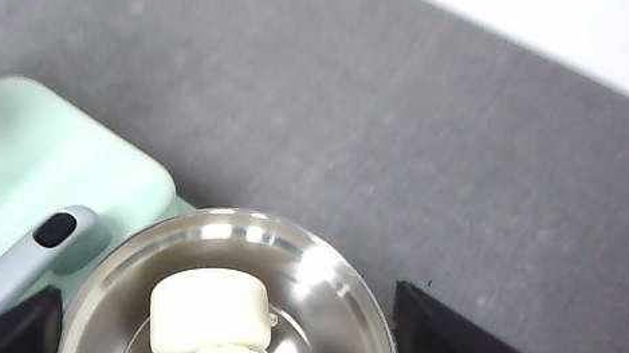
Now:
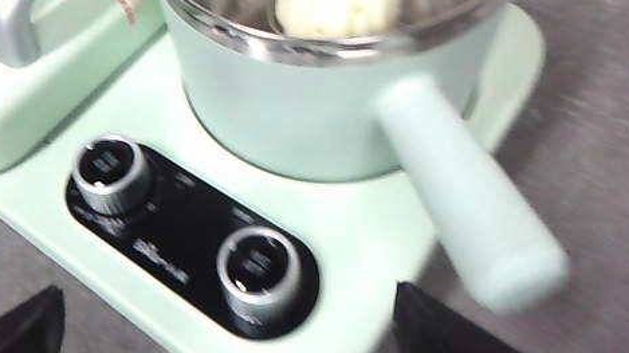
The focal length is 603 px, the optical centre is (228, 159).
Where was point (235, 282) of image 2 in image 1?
out of view
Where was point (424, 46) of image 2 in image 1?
out of view
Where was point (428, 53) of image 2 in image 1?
out of view
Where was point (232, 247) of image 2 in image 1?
out of view
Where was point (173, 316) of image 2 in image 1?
out of view
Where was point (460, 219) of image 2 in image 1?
out of view
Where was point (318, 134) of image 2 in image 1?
out of view
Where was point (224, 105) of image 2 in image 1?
out of view
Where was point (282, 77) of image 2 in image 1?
out of view
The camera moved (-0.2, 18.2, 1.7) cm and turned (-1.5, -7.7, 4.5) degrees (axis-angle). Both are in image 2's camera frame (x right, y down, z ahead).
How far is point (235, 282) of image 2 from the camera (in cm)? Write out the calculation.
Match in image 1: out of view, so can't triangulate
Depth by eye ≈ 24.1 cm
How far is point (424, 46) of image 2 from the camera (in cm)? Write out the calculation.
Match in image 1: out of view, so can't triangulate
Depth by eye ≈ 21.8 cm
